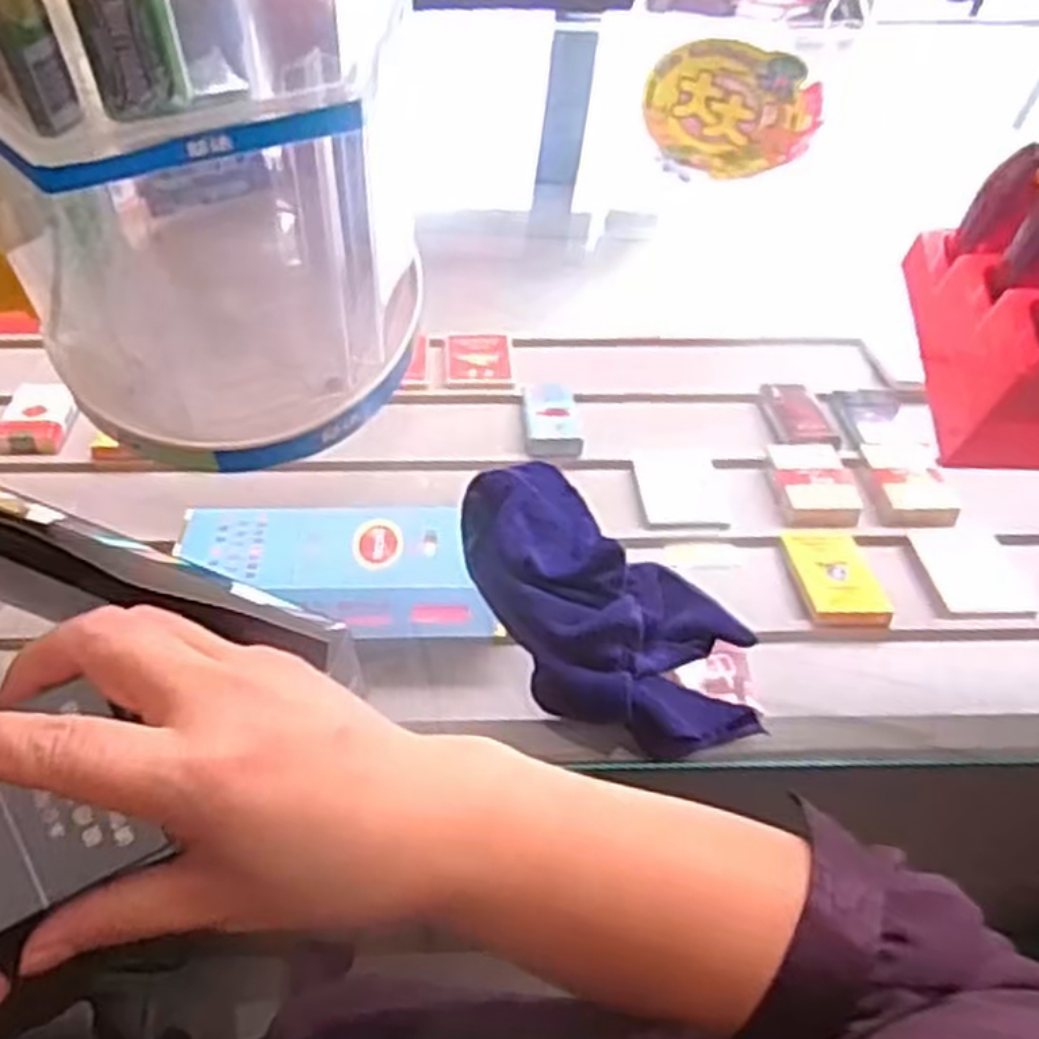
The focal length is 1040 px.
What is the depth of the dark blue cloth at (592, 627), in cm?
50.8
